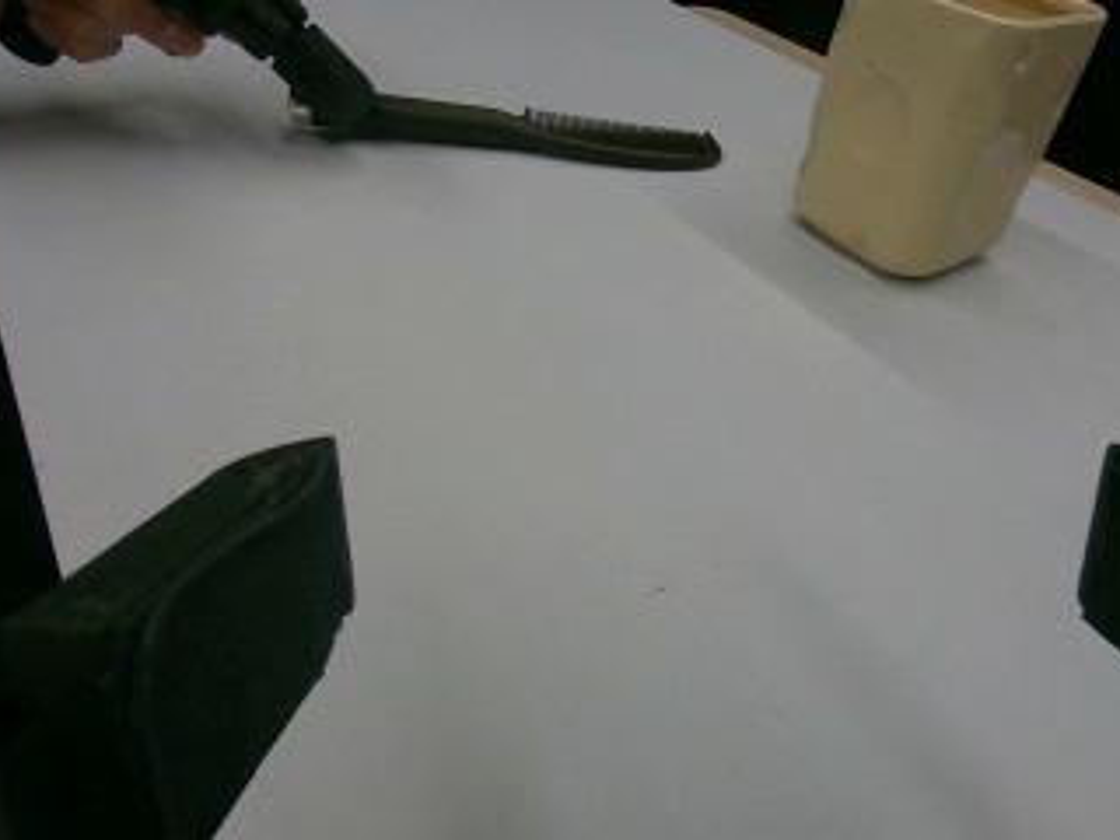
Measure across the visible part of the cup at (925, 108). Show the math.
Real span ~ 9.9 cm
Edge pixels: (827, 63), (1037, 160)
Span in the image = sqrt((1037 - 827)**2 + (160 - 63)**2) = 231 px
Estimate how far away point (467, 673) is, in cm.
17.1
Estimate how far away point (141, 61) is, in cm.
42.0
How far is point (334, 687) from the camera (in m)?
0.164
